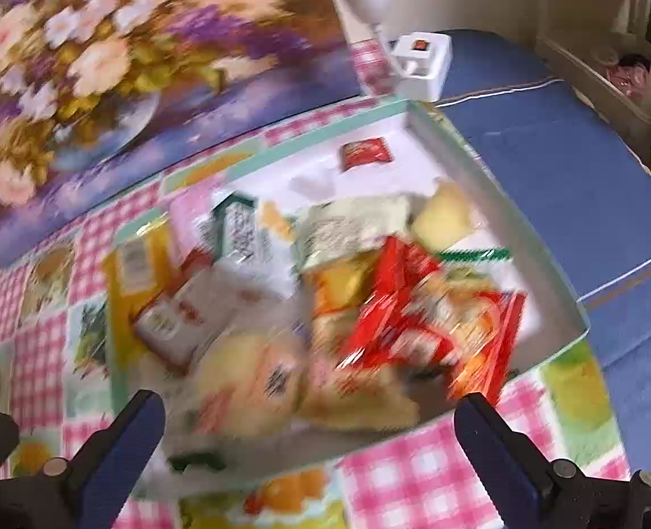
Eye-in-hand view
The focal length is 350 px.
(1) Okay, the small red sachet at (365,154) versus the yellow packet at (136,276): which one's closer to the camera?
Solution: yellow packet
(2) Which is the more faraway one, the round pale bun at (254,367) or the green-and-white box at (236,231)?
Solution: green-and-white box
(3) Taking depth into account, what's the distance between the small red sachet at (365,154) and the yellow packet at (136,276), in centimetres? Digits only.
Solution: 19.7
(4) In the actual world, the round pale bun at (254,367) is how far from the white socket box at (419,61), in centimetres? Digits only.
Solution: 29.7
